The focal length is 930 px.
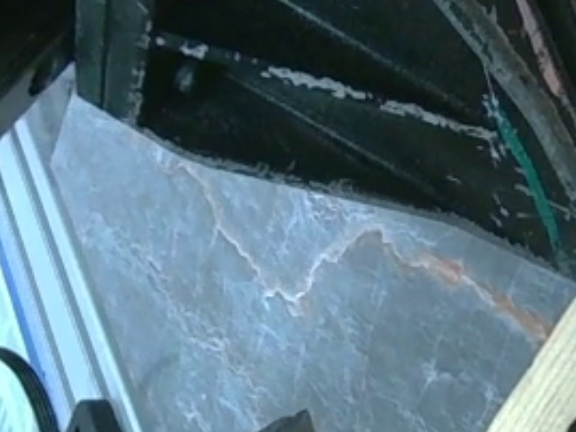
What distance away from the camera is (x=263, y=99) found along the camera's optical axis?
154mm

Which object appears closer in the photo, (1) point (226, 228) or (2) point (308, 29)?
(2) point (308, 29)

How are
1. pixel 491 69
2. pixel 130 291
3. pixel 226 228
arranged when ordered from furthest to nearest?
pixel 130 291 > pixel 226 228 > pixel 491 69

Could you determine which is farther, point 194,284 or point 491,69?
point 194,284

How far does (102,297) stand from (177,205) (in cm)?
7.5

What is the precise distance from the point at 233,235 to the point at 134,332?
82 mm

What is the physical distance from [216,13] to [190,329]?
0.213m

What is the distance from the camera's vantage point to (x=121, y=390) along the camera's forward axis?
382 millimetres

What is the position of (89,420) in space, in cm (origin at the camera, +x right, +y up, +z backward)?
(-7.4, -8.0, -38.1)

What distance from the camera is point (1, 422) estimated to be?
0.493 meters

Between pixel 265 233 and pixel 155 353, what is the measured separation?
0.087 metres

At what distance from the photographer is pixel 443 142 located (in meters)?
0.144

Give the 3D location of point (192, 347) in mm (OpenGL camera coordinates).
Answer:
(-31, -45, -333)

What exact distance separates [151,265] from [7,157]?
0.185 meters

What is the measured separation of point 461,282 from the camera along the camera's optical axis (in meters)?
0.217

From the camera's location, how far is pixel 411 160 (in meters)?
0.151

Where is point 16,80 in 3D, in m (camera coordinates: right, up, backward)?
(-0.034, 0.017, -0.136)

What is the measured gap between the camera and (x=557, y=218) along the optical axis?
0.143m

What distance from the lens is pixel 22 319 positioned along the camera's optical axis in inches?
19.20

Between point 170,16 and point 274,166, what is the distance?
0.030 metres

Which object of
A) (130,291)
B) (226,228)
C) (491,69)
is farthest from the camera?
(130,291)

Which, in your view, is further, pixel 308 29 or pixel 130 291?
pixel 130 291

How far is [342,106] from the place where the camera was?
14.8 cm
